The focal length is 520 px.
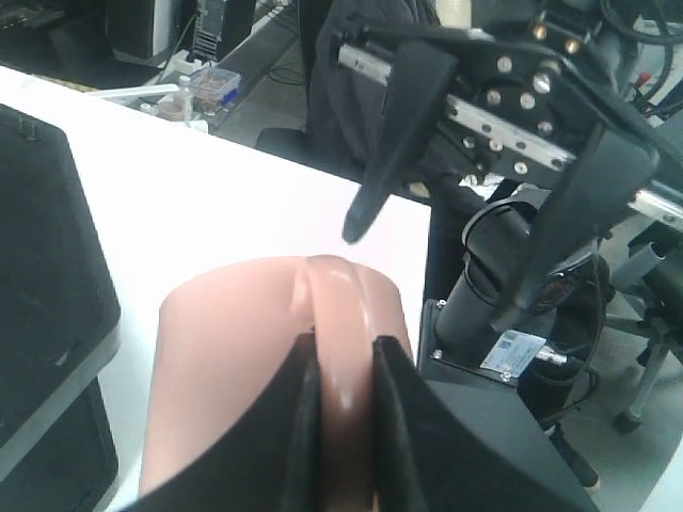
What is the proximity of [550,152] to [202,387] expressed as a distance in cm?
15.7

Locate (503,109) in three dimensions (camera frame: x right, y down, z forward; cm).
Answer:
(6.6, -5.0, 21.4)

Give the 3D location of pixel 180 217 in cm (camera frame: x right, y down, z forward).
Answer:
(-18.9, -1.8, 62.6)

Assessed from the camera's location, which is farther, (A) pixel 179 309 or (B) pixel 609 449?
(B) pixel 609 449

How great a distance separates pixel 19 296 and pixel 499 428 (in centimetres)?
39.0

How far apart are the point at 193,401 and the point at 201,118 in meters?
2.239

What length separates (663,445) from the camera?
1.742m

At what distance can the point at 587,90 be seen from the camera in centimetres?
19.4

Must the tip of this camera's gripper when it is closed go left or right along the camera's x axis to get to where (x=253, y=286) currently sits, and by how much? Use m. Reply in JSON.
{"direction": "left", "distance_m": 0.025}

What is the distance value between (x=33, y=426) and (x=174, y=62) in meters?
2.579

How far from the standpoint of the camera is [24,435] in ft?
0.717

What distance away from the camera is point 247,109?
2612 millimetres

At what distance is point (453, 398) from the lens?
48.2 centimetres

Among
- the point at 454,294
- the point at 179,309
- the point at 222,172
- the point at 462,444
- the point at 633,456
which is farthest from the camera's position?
the point at 633,456

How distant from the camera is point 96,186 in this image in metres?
0.636

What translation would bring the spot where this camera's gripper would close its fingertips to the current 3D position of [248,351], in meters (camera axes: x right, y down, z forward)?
(-0.024, -0.002, 0.011)

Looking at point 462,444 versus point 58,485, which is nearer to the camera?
point 462,444

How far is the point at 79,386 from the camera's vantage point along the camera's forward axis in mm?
249

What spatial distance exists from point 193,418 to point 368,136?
875 millimetres

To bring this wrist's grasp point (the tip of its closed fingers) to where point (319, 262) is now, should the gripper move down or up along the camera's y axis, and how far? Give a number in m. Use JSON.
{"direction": "up", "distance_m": 0.025}

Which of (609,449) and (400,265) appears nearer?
(400,265)

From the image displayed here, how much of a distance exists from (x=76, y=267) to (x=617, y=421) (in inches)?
76.76

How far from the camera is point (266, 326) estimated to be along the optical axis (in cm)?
13.1

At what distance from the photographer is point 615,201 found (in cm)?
19.1

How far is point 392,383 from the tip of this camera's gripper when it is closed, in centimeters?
2.8

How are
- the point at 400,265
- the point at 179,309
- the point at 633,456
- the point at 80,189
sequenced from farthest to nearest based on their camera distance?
the point at 633,456 > the point at 400,265 > the point at 80,189 > the point at 179,309

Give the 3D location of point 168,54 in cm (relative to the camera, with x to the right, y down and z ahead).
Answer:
(-85.8, -88.5, 263.9)
